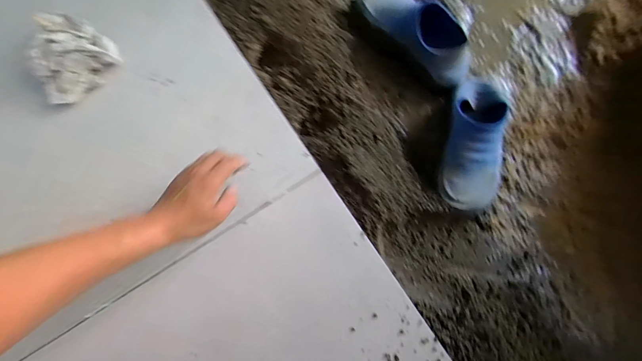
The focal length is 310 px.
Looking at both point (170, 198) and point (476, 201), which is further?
point (476, 201)

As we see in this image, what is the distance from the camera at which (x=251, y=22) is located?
0.566 m

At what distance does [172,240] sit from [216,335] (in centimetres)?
17.8

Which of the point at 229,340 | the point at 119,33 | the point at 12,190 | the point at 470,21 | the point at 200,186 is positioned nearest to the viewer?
the point at 200,186

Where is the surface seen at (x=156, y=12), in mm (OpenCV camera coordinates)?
(-310, -317, 585)

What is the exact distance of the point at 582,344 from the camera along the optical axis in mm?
494

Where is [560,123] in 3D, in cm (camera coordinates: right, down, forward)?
(45.7, -10.9, 59.4)

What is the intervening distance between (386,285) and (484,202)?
8.84 inches

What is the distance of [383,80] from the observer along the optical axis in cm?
64.8

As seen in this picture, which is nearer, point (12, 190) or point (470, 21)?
point (12, 190)

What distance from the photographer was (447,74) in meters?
0.585

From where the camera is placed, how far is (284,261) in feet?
1.536

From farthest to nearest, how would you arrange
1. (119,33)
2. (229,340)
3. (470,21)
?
(470,21)
(119,33)
(229,340)

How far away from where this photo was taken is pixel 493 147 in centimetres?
51.3

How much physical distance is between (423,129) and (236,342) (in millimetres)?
487

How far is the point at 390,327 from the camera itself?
17.62 inches

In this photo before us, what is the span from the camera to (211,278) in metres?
0.471

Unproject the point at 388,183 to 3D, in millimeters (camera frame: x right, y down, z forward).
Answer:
(111, 5, 505)

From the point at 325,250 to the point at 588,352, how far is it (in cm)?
44.8

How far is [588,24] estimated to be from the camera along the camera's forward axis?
2.045 ft

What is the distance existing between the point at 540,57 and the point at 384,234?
1.643 ft

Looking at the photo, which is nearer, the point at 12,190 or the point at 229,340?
the point at 229,340

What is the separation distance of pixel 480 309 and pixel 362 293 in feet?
0.611
